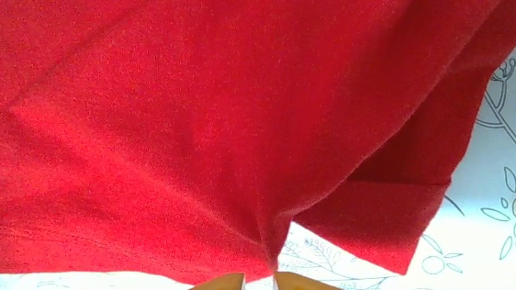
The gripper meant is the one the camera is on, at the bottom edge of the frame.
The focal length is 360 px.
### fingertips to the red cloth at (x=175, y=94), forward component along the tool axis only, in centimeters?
The red cloth at (x=175, y=94): 6.5 centimeters.

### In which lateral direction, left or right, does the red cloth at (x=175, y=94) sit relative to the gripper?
left

